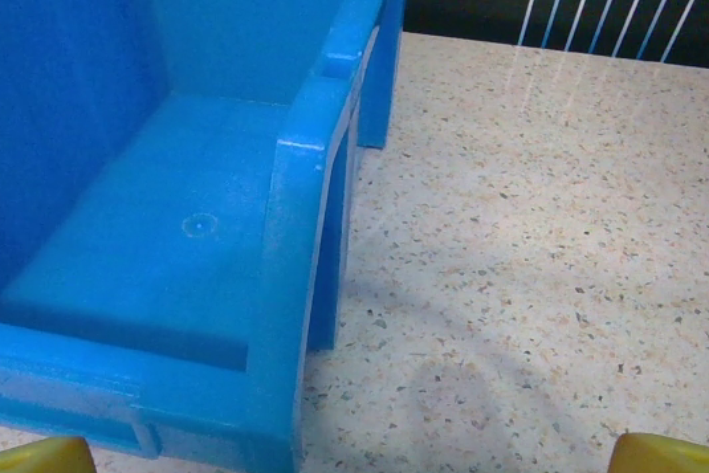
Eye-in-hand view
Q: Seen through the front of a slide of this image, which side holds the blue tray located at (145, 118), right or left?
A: Left
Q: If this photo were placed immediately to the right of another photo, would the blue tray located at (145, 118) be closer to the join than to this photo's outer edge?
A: Yes
